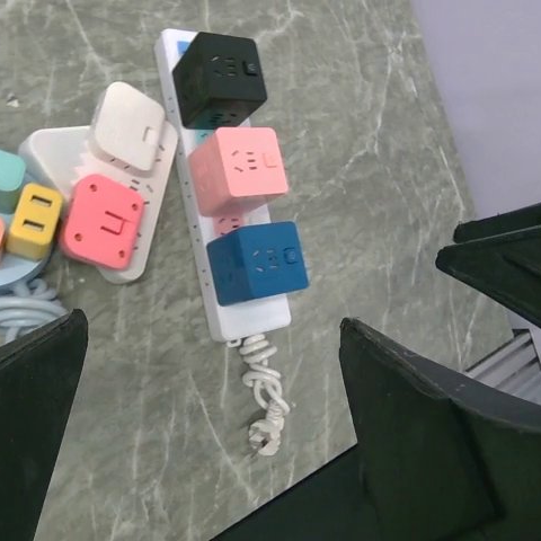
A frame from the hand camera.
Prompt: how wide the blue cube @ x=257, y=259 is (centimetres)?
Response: 7.9

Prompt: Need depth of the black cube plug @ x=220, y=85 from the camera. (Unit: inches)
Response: 14.3

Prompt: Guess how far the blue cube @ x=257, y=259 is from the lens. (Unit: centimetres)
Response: 35.3

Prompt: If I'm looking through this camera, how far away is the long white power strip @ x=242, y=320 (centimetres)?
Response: 40.6

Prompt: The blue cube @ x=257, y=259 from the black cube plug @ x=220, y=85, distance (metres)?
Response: 0.148

